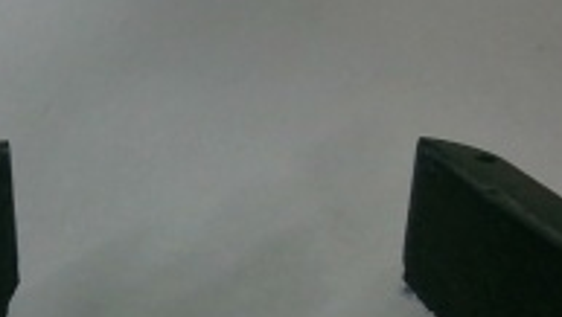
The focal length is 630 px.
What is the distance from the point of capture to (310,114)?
0.144 metres

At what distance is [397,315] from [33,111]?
8.6 cm

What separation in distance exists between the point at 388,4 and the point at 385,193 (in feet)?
0.169

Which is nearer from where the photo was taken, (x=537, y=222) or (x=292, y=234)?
(x=537, y=222)

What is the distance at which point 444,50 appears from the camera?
0.158m

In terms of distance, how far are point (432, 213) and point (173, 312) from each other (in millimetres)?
52

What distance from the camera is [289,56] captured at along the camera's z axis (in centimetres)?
15.0

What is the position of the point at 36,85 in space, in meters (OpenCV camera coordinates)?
(-0.056, -0.017, 0.136)

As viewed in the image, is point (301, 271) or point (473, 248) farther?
point (301, 271)

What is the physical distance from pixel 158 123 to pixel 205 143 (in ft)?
0.037

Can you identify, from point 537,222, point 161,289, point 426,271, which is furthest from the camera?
point 161,289

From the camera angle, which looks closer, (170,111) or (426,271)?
(426,271)

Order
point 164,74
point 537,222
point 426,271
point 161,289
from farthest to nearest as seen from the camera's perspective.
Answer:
point 164,74, point 161,289, point 426,271, point 537,222

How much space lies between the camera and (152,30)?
0.148 m

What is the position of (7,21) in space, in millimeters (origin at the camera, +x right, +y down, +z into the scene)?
(-66, -33, 143)

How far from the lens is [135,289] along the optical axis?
4.70 inches

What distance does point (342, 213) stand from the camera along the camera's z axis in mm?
134

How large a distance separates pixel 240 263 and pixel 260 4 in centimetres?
6.6

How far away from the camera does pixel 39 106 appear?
13.4 centimetres

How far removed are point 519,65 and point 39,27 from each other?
0.114 metres

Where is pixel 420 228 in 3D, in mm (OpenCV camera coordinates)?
(20, 10, 100)

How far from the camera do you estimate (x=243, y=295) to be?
4.84 inches

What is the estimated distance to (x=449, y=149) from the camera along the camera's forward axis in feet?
0.314
